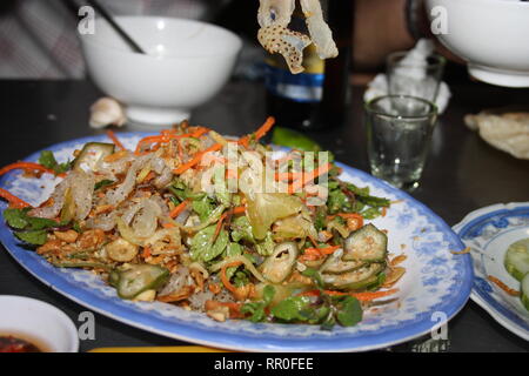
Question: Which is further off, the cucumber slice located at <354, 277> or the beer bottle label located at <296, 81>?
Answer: the beer bottle label

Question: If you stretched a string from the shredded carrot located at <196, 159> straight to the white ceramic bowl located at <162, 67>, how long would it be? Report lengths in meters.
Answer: Straight line: 0.166m.

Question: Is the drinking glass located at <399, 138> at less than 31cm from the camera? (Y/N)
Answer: N

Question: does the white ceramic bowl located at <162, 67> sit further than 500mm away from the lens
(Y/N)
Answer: Y

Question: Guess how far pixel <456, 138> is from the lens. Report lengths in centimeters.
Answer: Approximately 73.1cm.

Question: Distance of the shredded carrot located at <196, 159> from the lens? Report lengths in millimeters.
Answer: Depth: 507mm.

